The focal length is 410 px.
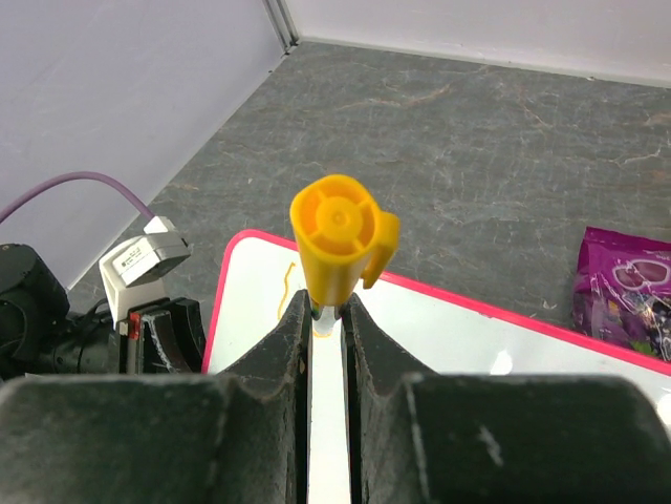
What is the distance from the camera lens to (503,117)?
543 millimetres

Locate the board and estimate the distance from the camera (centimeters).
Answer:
(472, 336), 22.9 centimeters

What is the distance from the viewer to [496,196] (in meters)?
0.481

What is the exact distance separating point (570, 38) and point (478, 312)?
498 mm

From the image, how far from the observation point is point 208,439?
0.109 feet

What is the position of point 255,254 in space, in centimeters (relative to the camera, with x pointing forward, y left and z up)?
(30.2, 5.8, -0.1)

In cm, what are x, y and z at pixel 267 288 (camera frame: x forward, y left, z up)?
(29.8, 4.8, -2.6)

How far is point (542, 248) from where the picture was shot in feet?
1.415

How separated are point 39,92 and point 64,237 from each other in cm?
22.1

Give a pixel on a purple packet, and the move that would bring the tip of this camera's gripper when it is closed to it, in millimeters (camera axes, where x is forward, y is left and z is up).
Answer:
[628, 277], offset (176, -239, -2)

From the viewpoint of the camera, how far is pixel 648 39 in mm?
486

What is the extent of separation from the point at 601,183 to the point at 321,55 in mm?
525

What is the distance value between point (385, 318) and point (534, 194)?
31.3 centimetres

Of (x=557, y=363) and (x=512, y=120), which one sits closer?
(x=557, y=363)

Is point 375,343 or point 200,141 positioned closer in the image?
point 375,343

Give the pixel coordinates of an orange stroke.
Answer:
(286,289)

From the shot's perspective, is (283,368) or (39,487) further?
(283,368)

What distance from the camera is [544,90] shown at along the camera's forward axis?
54.7 centimetres

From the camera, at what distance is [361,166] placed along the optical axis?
57.2cm

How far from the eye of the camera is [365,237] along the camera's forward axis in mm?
64
